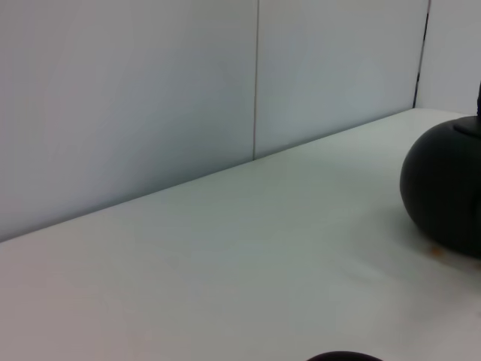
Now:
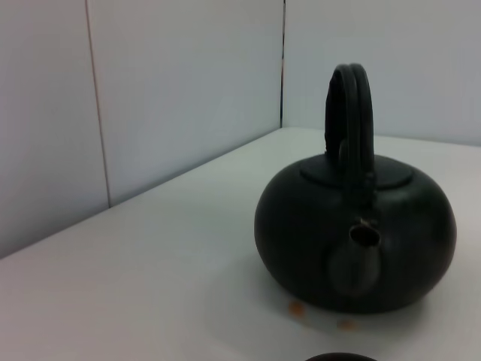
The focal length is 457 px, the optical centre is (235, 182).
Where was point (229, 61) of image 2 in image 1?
[373, 36]
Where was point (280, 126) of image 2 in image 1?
[413, 107]
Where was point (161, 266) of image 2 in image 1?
[306, 206]
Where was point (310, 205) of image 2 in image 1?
[464, 155]
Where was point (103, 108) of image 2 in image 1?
[261, 70]
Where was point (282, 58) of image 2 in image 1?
[425, 37]
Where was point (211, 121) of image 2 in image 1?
[349, 93]
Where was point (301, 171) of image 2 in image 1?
[455, 127]
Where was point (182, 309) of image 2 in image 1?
[328, 238]
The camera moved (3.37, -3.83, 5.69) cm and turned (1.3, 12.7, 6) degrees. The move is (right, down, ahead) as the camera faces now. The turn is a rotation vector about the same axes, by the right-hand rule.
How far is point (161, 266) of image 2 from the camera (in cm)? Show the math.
Same point in image 1: (306, 206)
Lens distortion: small
Without the rotation = (306, 206) rotated by (-1.3, -12.7, -6) degrees = (207, 214)
Disparity in y = 214 - 266 = -52 px
Pixels from centre = 214 - 182 = 32 px
Depth = (focal length * move down - pixels from centre * move ahead) / disparity = (457 * (-3.83) - 32 * 5.69) / (-52) = (-1750.31 - 182.08) / (-52) = -1932.39 / (-52) = 37.2 cm
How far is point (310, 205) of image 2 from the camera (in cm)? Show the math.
Same point in image 1: (464, 155)
Lens distortion: small
Without the rotation = (464, 155) rotated by (-1.3, -12.7, -6) degrees = (345, 150)
Disparity in y = 150 - 205 = -55 px
Pixels from centre = 150 - 182 = -32 px
Depth = (focal length * move down - pixels from centre * move ahead) / disparity = (457 * (-3.83) - (-32) * 5.69) / (-55) = (-1750.31 - (-182.08)) / (-55) = -1568.23 / (-55) = 28.5 cm
